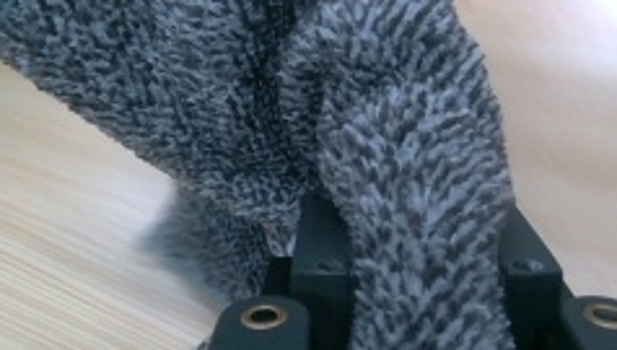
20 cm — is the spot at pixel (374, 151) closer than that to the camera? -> Yes.
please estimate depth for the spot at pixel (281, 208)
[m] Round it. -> 0.11 m.
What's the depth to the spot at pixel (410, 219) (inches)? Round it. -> 3 in.
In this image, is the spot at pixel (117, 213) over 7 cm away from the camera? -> Yes.
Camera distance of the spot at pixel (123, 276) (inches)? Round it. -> 6 in.
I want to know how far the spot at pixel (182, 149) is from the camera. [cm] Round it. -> 11 cm.
